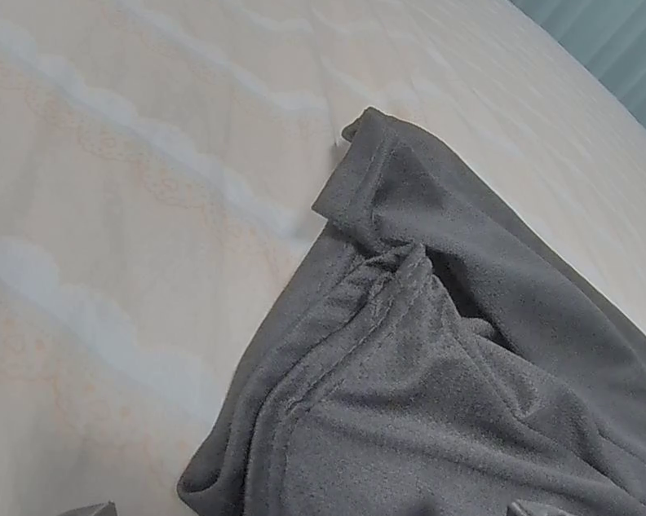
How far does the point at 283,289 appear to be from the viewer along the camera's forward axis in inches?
5.79

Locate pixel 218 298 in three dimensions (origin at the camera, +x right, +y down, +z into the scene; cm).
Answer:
(-3.3, 1.3, 13.2)

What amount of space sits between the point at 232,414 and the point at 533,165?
0.324 metres

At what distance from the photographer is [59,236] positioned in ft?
0.382

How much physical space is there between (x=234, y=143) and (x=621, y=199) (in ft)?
1.521

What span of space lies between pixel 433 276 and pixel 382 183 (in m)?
0.048

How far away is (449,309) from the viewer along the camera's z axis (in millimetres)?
157

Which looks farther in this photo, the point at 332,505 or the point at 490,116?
the point at 490,116

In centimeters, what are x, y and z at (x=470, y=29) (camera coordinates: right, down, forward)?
(19.9, -31.3, 53.2)

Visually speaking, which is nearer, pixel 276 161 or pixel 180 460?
pixel 180 460

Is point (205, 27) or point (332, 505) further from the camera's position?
point (205, 27)

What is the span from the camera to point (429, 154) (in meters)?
0.214

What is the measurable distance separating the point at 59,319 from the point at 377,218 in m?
0.122

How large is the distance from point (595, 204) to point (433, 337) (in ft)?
1.061

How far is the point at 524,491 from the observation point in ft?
0.436

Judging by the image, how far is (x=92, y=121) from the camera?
14.8cm

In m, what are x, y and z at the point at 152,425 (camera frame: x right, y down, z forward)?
(-0.044, 0.043, 0.099)

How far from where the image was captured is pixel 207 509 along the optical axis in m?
0.092

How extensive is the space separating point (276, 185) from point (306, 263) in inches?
1.58

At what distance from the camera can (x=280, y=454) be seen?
0.107 m

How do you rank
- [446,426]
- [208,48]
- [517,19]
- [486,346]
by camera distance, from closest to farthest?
[446,426] → [486,346] → [208,48] → [517,19]

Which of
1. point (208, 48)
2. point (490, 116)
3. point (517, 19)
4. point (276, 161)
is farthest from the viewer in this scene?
point (517, 19)

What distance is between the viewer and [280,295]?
5.67 inches
